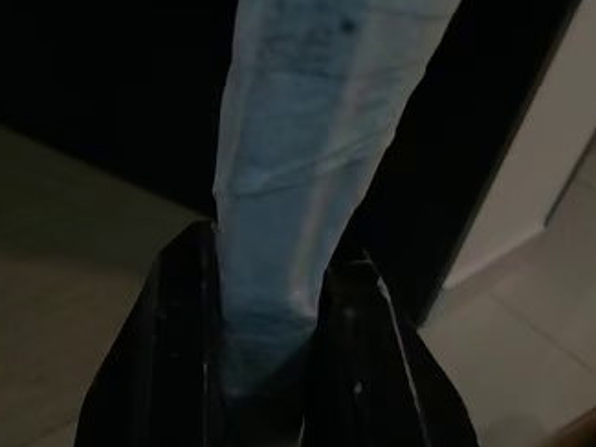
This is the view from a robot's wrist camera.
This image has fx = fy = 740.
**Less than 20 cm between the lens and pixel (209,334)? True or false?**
true

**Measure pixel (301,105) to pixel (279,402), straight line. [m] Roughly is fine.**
around 0.04 m

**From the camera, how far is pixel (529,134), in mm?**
around 1055 mm

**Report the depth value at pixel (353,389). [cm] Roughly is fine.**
around 7 cm

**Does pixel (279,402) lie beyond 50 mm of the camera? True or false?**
true

